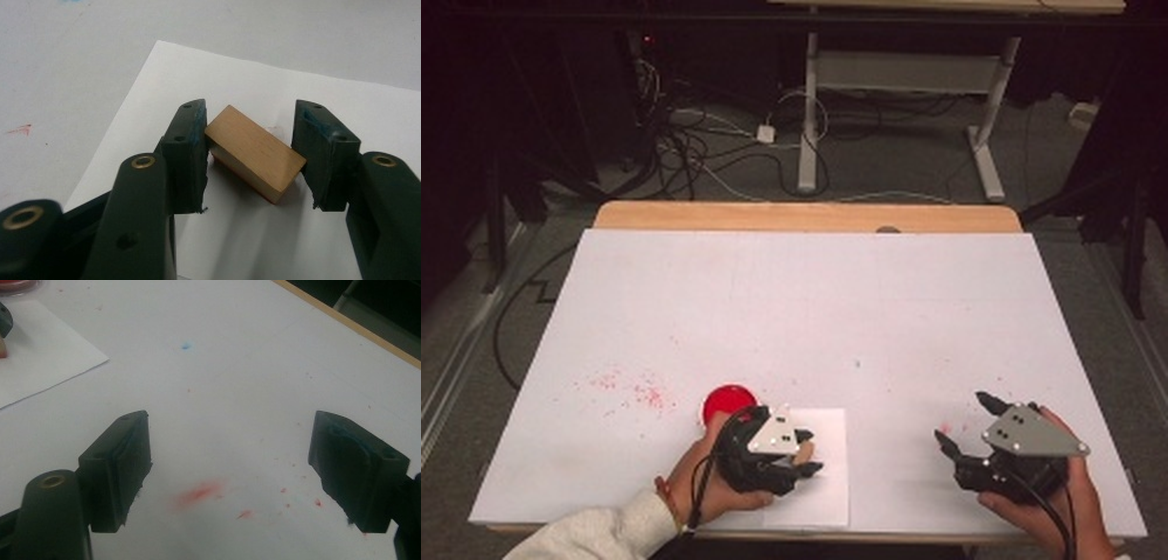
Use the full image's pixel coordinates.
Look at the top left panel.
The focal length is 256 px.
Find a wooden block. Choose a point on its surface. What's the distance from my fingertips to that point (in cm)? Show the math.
Where the fingertips would meet: pixel (248, 128), depth ≈ 10.8 cm
Wooden block: pixel (254, 152), depth ≈ 8.5 cm
Ahead = object depth - fingertip depth = 8.5 - 10.8 = -2.3 cm
Right of the fingertips ≈ 0.1 cm
Down from the fingertips ≈ 0.9 cm
Distance = √(ahead² + right² + down²) = √((-2.3)² + 0.1² + 0.9²) = 2.5 cm
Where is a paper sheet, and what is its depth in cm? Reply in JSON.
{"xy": [365, 120], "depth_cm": 11.7}
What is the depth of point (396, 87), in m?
0.124
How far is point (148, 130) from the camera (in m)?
0.120
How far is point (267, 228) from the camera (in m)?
0.099
